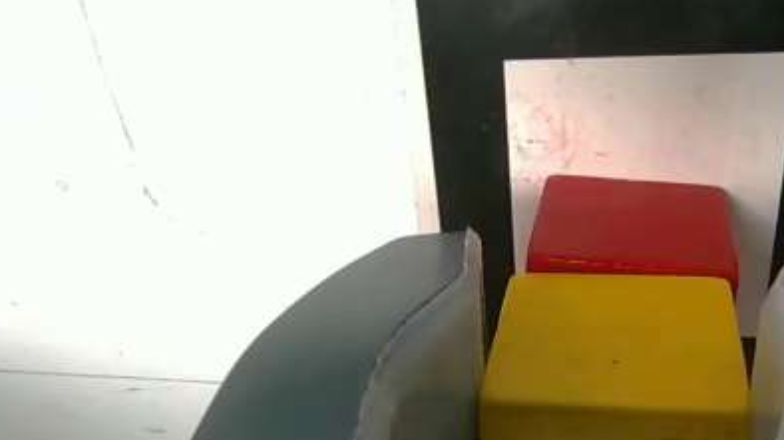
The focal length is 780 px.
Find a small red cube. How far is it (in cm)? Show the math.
Pixel: (597, 225)
Edges: (535, 219), (733, 242)
Size in pixels = √((733 - 535)² + (242 - 219)²) = 199 px
Actual size ≈ 4.0 cm
Depth = focal length × actual size / size in pixels = 780 × 4.0 / 199 = 15.7 cm
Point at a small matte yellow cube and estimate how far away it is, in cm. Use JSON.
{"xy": [615, 401], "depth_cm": 11.6}
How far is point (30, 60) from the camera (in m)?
0.187
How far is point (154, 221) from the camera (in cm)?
20.6
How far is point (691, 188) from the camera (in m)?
0.174
